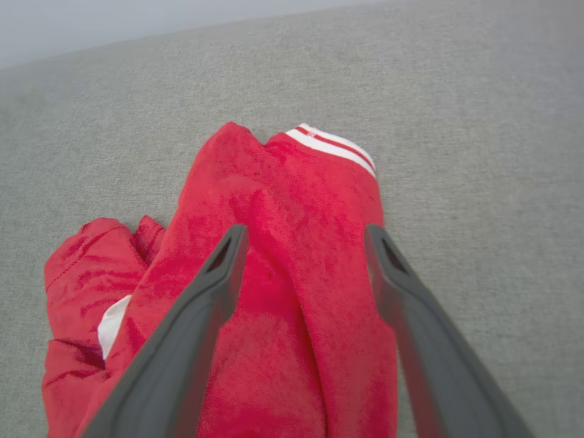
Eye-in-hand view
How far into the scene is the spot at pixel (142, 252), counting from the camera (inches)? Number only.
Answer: 7.9
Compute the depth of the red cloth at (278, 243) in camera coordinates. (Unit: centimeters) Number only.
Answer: 16.4
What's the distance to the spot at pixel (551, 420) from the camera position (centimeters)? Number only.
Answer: 13.8
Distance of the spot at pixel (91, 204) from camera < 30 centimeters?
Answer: Yes
